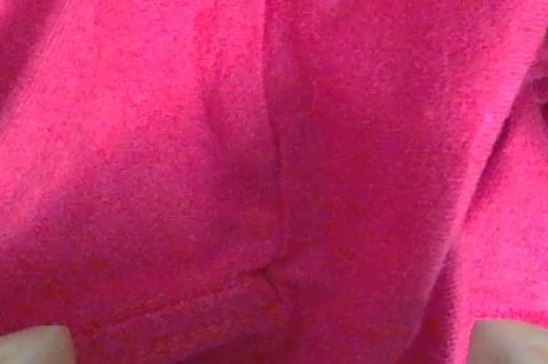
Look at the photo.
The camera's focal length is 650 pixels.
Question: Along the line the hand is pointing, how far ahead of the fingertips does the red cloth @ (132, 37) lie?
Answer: Estimated 0.028 m.

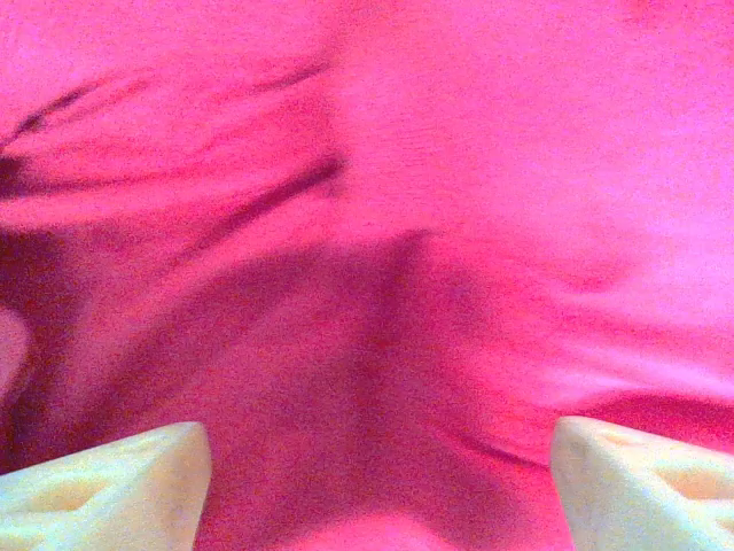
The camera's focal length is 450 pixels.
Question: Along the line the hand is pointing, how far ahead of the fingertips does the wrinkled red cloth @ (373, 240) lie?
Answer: Estimated 0.058 m.

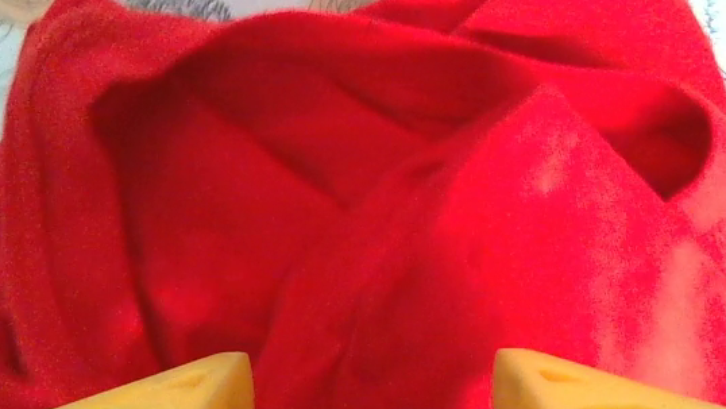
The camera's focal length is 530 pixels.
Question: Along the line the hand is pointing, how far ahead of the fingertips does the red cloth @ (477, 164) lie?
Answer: Estimated 0.037 m.

